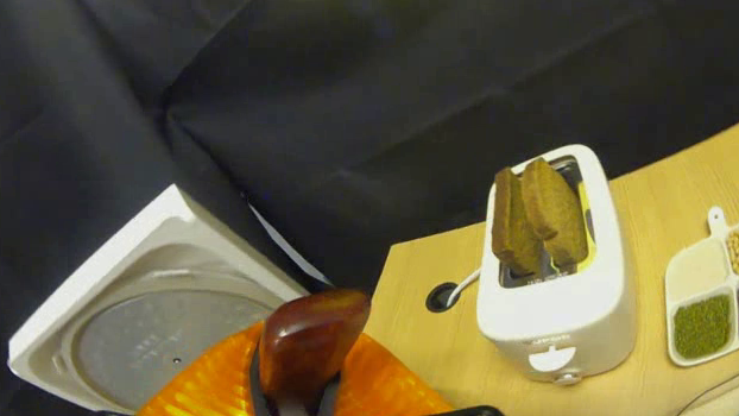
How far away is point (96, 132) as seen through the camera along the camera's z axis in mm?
640

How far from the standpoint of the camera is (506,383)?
382mm

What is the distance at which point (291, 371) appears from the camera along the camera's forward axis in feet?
0.286

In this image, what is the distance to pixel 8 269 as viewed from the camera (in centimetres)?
48.2

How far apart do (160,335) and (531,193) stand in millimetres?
302

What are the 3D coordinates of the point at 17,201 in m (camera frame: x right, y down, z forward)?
(-0.685, 0.016, 0.522)

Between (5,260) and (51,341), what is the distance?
0.556m

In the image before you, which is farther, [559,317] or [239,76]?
[239,76]

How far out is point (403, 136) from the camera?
64.0 centimetres

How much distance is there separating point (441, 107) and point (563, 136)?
0.693ft

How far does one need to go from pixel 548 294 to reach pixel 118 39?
0.847 m

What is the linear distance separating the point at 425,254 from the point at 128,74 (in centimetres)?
70.7

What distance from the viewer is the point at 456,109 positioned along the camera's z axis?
58.0 centimetres

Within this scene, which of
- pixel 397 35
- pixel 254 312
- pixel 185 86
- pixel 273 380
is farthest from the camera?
pixel 185 86

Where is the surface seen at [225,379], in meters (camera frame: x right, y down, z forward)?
(-0.036, 0.056, 0.092)

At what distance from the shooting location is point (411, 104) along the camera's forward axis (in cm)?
59.6

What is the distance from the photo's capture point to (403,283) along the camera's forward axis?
0.620 m

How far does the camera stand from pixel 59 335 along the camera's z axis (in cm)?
18.3

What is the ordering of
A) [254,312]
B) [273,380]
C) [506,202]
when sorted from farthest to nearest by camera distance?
[506,202], [254,312], [273,380]

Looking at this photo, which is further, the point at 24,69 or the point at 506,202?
the point at 24,69

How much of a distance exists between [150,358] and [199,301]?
73 mm

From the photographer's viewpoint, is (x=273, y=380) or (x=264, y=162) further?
(x=264, y=162)

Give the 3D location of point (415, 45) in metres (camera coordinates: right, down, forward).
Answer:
(0.078, -0.269, 0.526)
